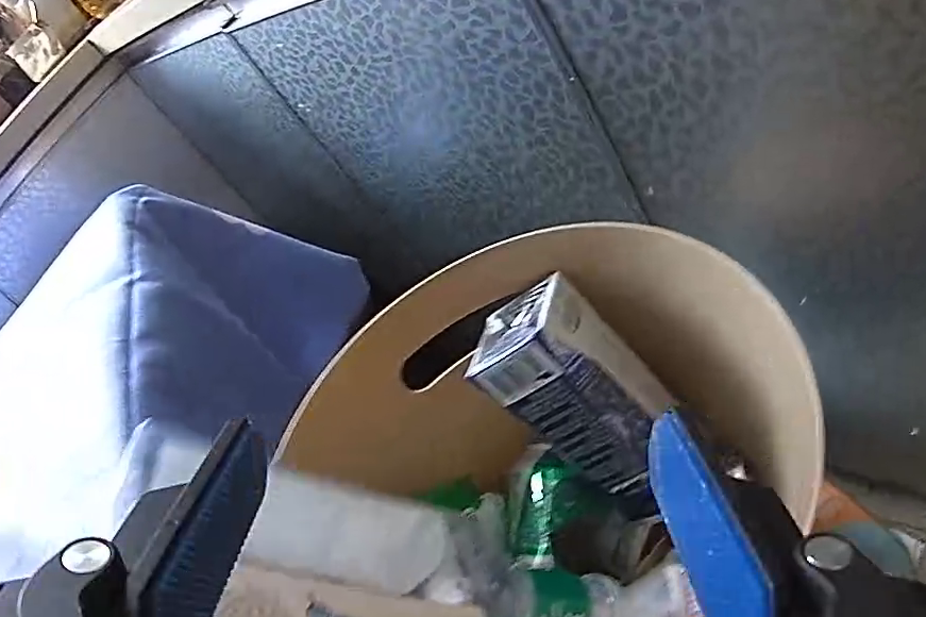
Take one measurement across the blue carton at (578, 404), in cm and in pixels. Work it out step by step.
Physical span ≈ 4.9 cm
Edges: (547, 444), (627, 346)
Apparent span = √((627 − 547)² + (444 − 346)²) = 127 px
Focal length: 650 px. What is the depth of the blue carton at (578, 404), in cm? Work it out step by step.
Distance from the camera = focal length × physical span ÷ apparent span = 650 × 4.9 ÷ 127 = 25.1 cm
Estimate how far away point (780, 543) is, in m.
0.076
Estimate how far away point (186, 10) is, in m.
0.612
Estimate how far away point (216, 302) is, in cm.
42.8
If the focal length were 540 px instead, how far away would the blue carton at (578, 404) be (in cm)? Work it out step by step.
Distance from the camera = focal length × physical span ÷ apparent span = 540 × 4.9 ÷ 127 = 20.8 cm
